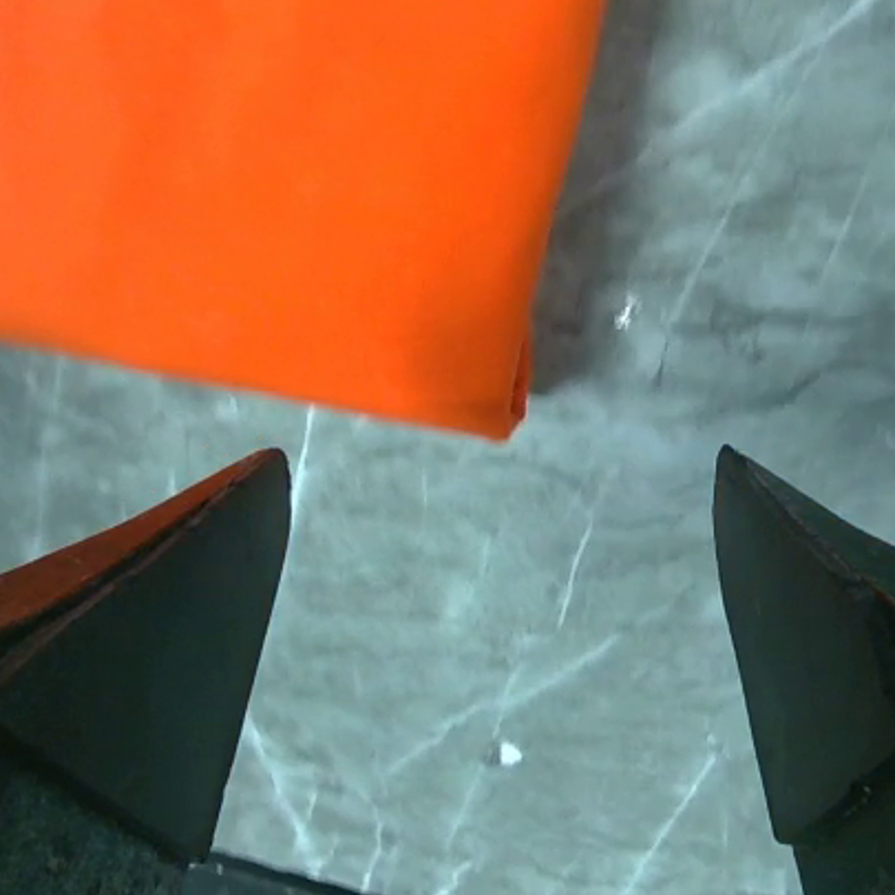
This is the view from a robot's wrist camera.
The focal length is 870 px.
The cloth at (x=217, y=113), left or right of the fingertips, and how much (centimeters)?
left 5.6
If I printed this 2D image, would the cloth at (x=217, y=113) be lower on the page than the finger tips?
no
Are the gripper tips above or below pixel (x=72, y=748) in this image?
above
